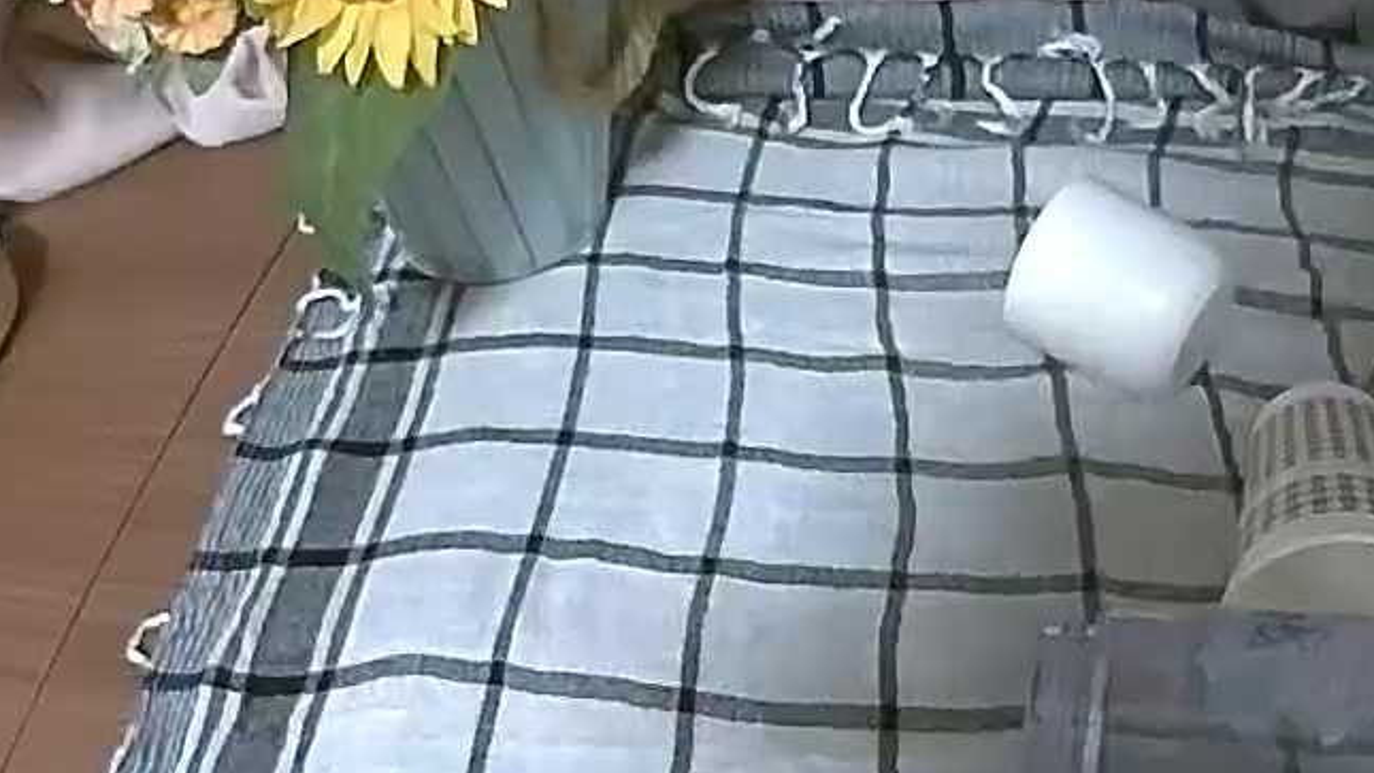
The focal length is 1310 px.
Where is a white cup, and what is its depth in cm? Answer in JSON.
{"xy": [1113, 286], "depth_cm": 43.3}
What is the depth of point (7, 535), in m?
0.469
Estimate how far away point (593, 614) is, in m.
0.413
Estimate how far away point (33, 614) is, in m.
0.438
